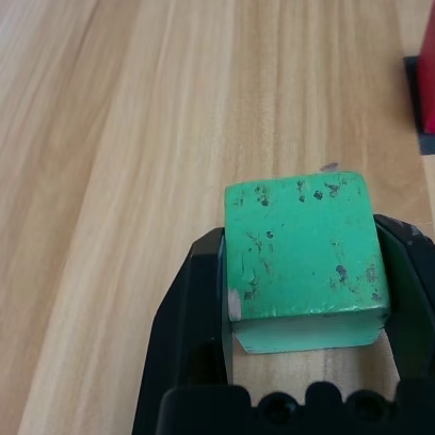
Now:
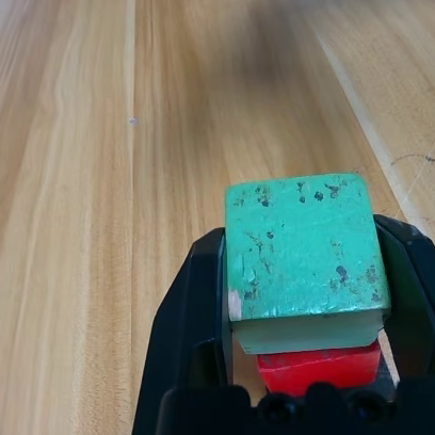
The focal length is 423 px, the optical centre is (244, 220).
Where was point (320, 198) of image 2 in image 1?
moved
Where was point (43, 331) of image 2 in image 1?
[184, 65]
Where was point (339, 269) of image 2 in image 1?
moved
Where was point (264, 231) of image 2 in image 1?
moved
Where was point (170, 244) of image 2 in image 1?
[319, 10]
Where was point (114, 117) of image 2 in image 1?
out of view
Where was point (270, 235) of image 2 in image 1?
moved
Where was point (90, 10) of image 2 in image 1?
out of view
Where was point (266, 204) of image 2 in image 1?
moved
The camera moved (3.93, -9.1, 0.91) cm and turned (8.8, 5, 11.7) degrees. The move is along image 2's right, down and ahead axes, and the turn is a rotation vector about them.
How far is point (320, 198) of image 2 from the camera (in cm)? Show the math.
In image 1: it moved, so can't triangulate
Depth: about 12.2 cm
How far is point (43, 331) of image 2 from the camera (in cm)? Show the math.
In image 1: (184, 65)
Lens distortion: small
Without the rotation = (184, 65) rotated by (-8.8, -5, -11.7) degrees = (126, 151)
Parallax in y = 151 - 331 = -180 px
Pixels from centre = 151 - 220 = -69 px
Depth = (focal length * move down - pixels from centre * move ahead) / parallax = (423 * (-9.1) - (-69) * 0.91) / (-180) = (-3849.3 - (-62.79)) / (-180) = -3786.51 / (-180) = 21.0 cm
